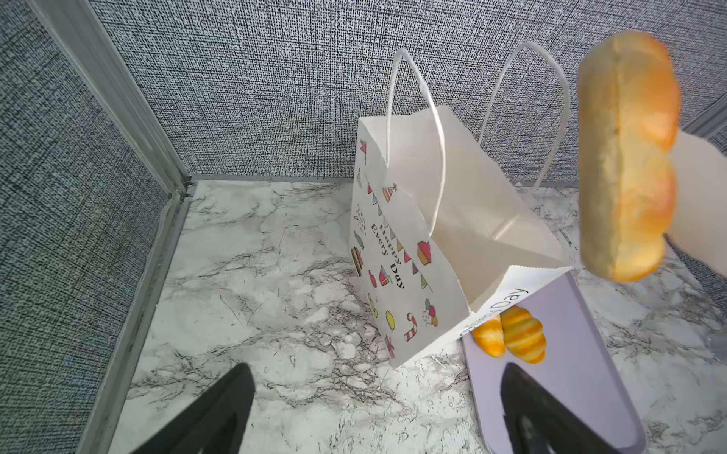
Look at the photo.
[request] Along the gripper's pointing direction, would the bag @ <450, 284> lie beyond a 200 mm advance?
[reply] No
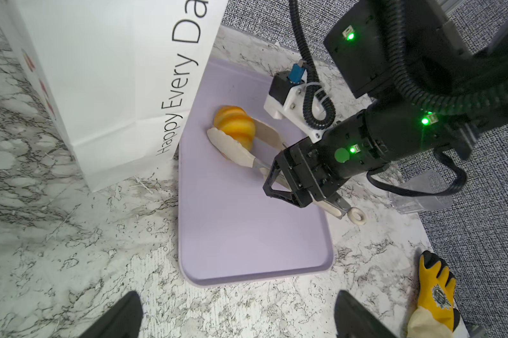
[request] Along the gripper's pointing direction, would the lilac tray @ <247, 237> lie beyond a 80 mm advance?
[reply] Yes
